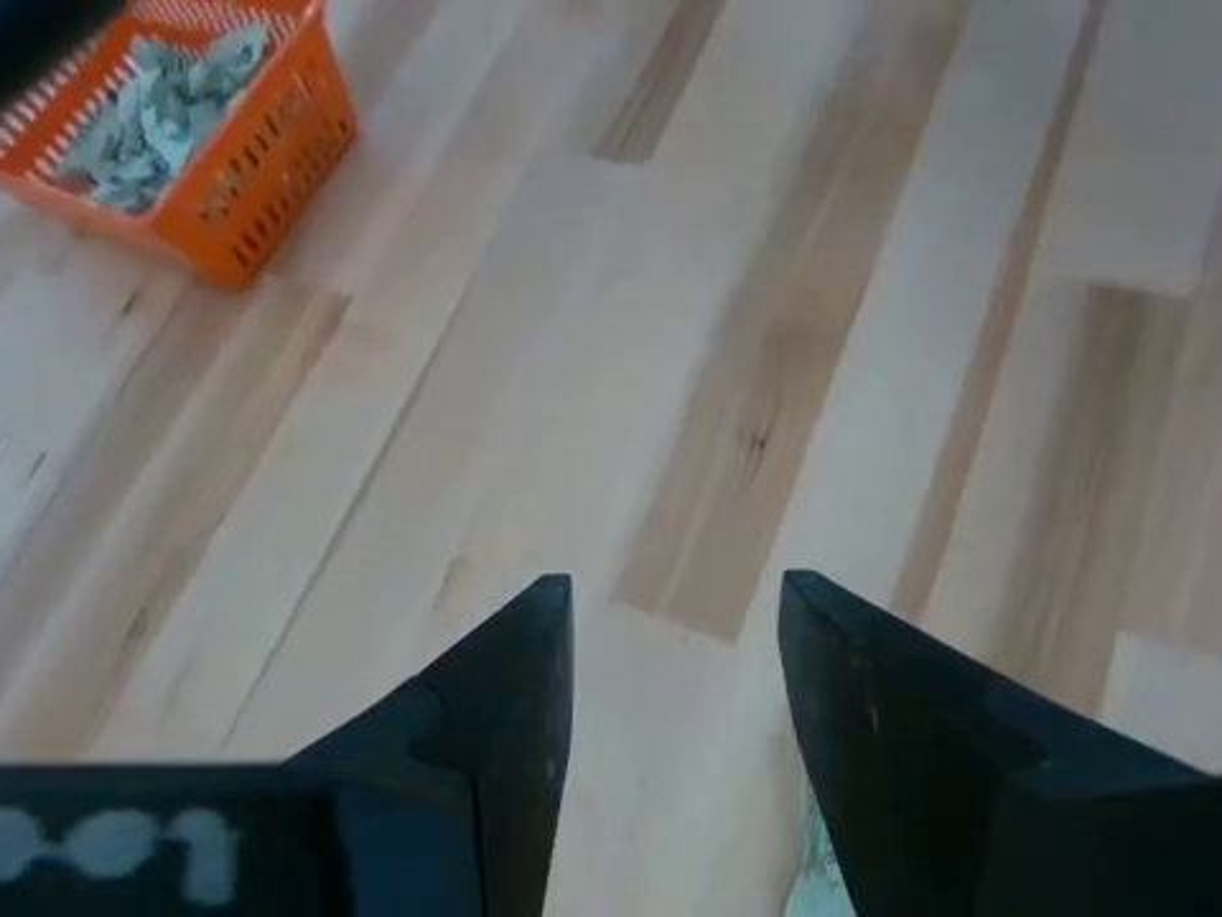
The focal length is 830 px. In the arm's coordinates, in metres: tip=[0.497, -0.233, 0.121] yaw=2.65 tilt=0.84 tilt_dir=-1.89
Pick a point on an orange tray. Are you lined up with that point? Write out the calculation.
Orange tray: at (215, 225)
Where the gripper would land, going straight down: (737, 747)
Error right in the image ≈ -0.171 m
Error up in the image ≈ 0.178 m
Image right, in the arm's axes = (cos(yaw), sin(yaw)) = (cos(2.65), sin(2.65)) = (-0.882, 0.472)
Image up, in the arm's axes = (-sin(yaw), cos(yaw)) = (-0.472, -0.882)
Move = error right × image right + error up × image up = -0.171 × (-0.882, 0.472) + 0.178 × (-0.472, -0.882) = (0.067, -0.238) m
Target = tip + move = (0.497, -0.233) + (0.067, -0.238) = (0.564, -0.471) m
Distance to move = √(0.067² + (-0.238)²) = 0.247 m
Lined up (within 0.02 m)? 0.247 ≥ 0.02, so no
